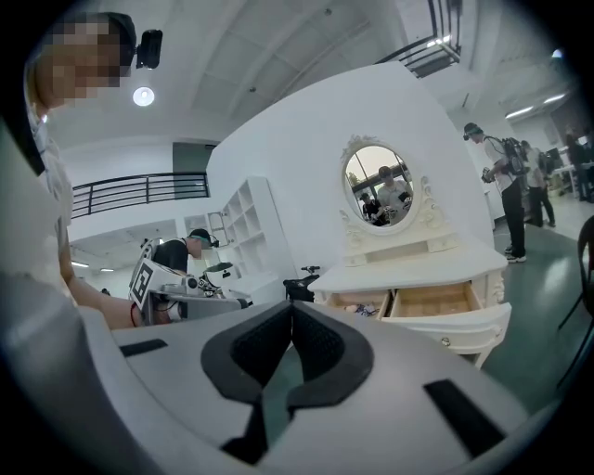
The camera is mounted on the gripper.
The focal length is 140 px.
**At what distance from the camera does the spot at [284, 106] appear?**
1.20m

**Has the spot at [234, 153] got more than 4m of space between it and the camera? (yes/no)**
no

**the depth at the spot at [315, 250]?**
1.31m

**Quick one: the spot at [245, 249] or the spot at [389, 204], which is farther out from the camera?**
the spot at [245, 249]

**Next, the distance between the spot at [289, 194] and the spot at [315, 250].**
0.63m

**Find the depth of the spot at [289, 194].**
1.41m

**Checking: how far is the spot at [318, 131] from my camera right now?**
1.02m

